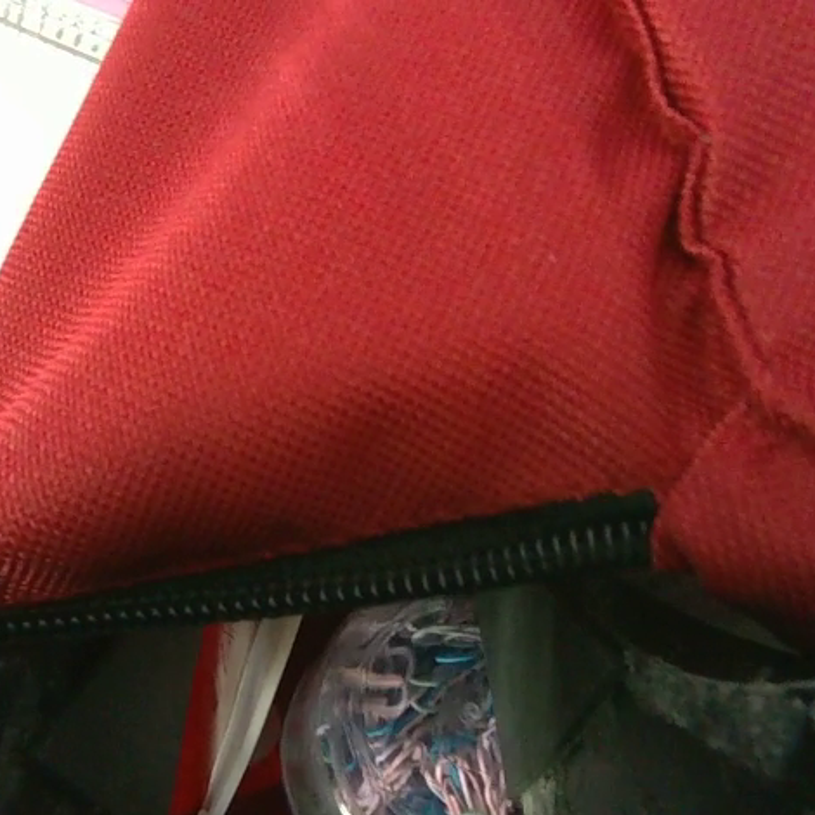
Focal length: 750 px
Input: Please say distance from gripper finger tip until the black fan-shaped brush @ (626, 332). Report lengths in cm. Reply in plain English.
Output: I can't see the black fan-shaped brush here.
Input: If I'm looking through this camera, how far away is the zipper @ (293, 574)? Report lengths in cm. Reply in plain English.
Output: It's about 8.2 centimeters away.
